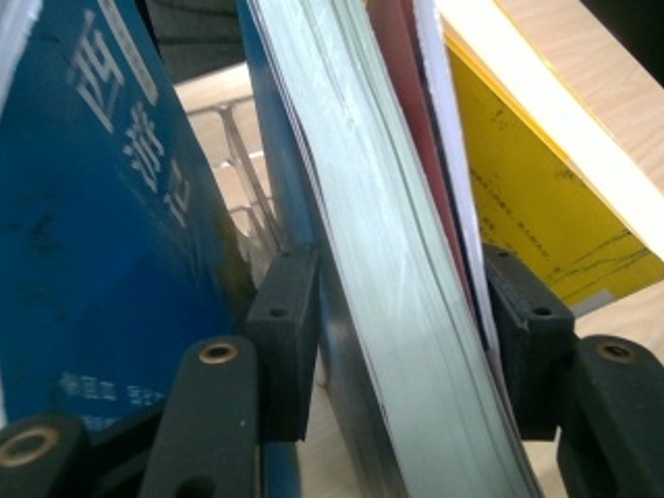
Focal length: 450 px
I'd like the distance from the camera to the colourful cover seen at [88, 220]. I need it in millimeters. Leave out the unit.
113

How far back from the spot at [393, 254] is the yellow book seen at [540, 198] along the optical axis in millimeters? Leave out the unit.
46

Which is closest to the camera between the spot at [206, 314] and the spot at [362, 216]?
spot at [362, 216]

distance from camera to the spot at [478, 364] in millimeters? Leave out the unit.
75

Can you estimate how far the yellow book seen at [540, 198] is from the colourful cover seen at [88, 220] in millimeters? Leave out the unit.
121

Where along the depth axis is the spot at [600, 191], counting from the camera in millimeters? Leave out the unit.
112

